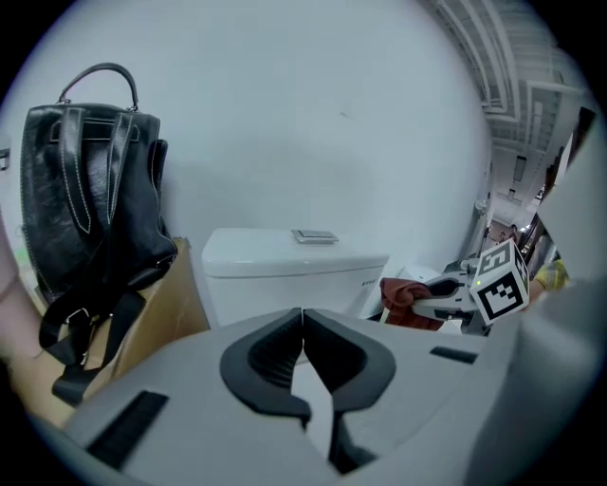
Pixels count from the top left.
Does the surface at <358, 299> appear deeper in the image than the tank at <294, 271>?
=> yep
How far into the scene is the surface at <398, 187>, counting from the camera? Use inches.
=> 19.3in
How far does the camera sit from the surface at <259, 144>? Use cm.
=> 29.7cm
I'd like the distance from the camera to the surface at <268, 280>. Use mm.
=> 196mm
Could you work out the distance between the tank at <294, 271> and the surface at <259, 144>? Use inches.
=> 11.9in
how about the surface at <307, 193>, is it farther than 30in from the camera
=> nope
